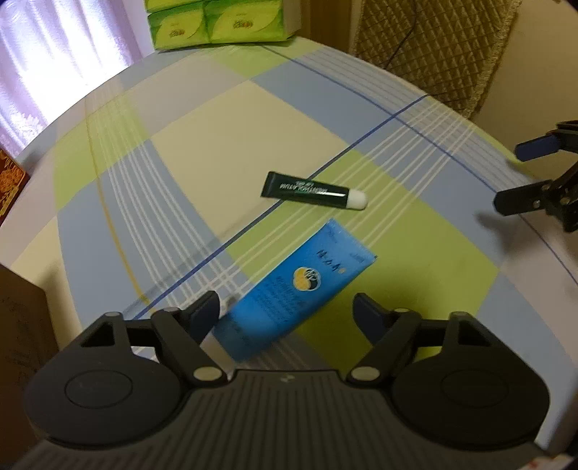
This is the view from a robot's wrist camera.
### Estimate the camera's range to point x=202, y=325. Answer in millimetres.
Roughly 113 millimetres

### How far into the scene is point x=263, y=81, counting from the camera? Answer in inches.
Roughly 11.6 inches

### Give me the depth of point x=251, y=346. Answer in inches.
Roughly 5.8 inches

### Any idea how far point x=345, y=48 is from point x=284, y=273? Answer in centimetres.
Roughly 80.3 centimetres

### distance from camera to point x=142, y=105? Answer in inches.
Roughly 11.5 inches

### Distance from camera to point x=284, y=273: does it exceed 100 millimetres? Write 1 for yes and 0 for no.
1

